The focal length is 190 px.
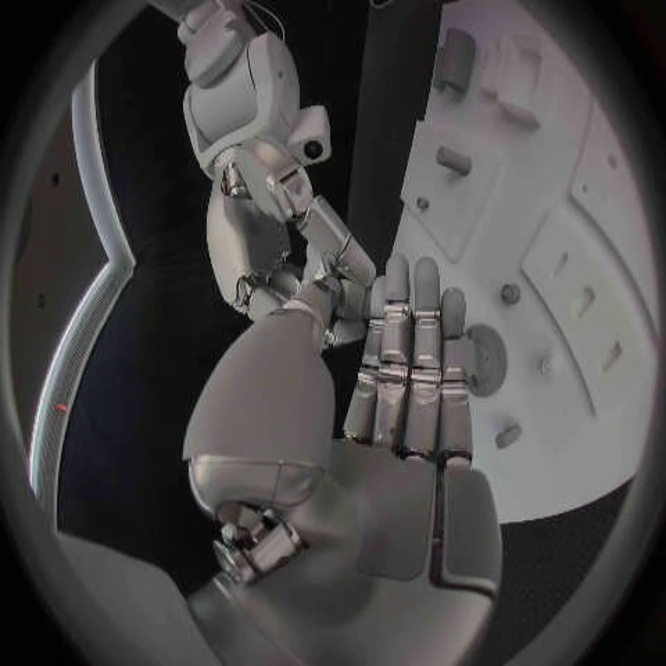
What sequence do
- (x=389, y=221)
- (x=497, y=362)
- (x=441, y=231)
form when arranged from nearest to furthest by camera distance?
(x=497, y=362), (x=441, y=231), (x=389, y=221)

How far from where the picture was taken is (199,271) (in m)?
1.03

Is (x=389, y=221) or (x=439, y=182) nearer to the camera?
(x=439, y=182)

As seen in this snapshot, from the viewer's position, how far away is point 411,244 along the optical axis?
0.28m

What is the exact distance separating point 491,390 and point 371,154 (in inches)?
18.31

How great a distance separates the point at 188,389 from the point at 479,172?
3.095ft

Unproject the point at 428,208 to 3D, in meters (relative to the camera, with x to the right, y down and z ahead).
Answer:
(0.120, -0.130, 0.209)

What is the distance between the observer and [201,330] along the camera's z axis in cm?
78.6

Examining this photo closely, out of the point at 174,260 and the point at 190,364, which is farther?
the point at 174,260

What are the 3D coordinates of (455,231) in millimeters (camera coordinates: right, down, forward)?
(132, -90, 172)

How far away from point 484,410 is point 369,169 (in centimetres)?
47.1

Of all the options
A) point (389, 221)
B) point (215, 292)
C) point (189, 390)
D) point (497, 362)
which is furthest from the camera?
point (215, 292)

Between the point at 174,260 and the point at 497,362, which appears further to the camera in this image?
the point at 174,260

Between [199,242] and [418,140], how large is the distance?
159.4 cm

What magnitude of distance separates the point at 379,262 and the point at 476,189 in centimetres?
29.6

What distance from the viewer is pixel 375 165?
0.37m

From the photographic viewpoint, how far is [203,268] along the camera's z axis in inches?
41.12

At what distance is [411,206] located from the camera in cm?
24.3

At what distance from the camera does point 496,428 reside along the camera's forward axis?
0.14 m

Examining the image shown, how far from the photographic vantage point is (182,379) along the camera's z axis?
0.64 m

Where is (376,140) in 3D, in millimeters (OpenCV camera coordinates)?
(92, -350, 339)

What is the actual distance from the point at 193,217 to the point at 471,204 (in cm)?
155.6

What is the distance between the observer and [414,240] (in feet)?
0.89
